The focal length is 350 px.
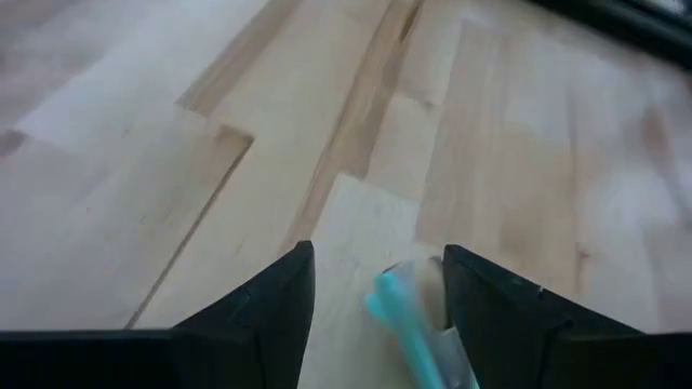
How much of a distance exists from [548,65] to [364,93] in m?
0.185

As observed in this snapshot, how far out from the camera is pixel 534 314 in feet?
0.208

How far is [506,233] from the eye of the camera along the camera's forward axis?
184 millimetres

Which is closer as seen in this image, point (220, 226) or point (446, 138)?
point (220, 226)

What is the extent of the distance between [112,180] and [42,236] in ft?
0.102

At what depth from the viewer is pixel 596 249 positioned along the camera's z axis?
7.67 inches

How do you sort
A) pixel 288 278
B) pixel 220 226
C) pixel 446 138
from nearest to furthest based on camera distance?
1. pixel 288 278
2. pixel 220 226
3. pixel 446 138

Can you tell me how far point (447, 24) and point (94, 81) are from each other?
25.2 centimetres

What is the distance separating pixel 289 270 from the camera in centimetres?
8.5

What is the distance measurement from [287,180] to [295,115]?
4.4cm

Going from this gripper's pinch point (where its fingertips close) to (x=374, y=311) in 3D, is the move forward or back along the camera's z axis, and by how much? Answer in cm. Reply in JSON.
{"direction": "forward", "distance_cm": 3.4}

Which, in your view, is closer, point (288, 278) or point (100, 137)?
point (288, 278)

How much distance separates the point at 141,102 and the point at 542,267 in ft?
0.714

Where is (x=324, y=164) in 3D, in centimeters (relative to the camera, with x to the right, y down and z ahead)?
(-1.2, -1.7, 17.8)

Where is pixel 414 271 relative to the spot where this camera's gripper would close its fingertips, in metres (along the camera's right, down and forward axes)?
(0.019, 0.014, 0.048)

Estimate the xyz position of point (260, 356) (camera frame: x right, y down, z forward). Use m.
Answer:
(-0.015, 0.027, 0.060)

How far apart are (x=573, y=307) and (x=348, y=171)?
126 millimetres

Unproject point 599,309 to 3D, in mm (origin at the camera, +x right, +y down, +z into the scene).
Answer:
(125, 56, 173)

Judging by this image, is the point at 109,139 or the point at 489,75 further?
the point at 489,75

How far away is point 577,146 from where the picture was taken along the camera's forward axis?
0.242m

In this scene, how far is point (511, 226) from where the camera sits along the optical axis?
0.616 feet

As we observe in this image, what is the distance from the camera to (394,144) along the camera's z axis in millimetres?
197

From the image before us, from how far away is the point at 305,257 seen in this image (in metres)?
0.094

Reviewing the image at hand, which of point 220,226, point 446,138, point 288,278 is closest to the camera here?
point 288,278

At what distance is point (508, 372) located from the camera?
2.80 inches

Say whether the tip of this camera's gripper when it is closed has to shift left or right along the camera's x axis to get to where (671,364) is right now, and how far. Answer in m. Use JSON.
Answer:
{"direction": "right", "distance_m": 0.026}

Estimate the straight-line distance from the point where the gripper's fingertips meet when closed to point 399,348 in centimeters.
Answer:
5.1
